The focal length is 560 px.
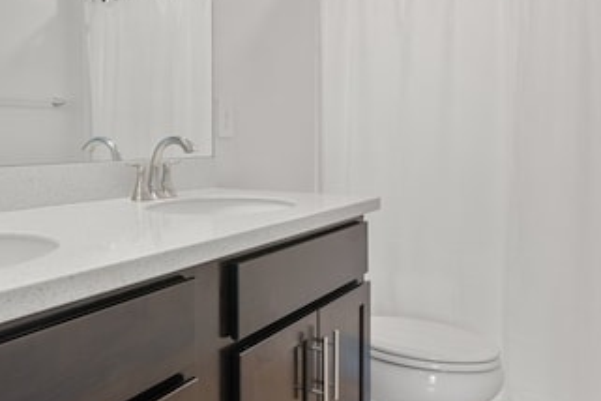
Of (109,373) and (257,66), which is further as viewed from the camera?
(257,66)

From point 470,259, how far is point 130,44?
4.74 ft

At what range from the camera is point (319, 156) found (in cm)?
239

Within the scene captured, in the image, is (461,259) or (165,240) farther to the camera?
(461,259)

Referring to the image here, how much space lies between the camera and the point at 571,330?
2.07 m

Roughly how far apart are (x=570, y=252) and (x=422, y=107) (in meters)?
0.68

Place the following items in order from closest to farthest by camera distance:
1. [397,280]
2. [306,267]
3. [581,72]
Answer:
[306,267], [581,72], [397,280]

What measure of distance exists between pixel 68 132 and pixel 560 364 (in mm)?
1778

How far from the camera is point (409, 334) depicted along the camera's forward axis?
1947 mm

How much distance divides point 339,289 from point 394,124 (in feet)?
3.34

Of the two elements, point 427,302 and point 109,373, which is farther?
point 427,302

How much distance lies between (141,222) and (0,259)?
267mm

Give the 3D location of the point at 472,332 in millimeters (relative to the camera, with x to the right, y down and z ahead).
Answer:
(548, 421, 2023)

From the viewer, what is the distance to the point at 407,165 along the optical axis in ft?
7.34

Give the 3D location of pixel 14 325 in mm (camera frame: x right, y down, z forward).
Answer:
(-315, 137, 588)

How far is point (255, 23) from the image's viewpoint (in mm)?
1960

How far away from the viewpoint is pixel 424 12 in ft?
7.05

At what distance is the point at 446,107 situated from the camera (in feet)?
7.09

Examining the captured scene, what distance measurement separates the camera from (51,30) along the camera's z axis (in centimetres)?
123

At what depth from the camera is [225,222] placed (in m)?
1.09

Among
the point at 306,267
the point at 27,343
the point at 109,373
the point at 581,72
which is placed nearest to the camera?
the point at 27,343

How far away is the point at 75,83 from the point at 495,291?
1621 millimetres

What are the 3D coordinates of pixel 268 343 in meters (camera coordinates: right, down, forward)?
(-0.07, 0.26, 1.09)
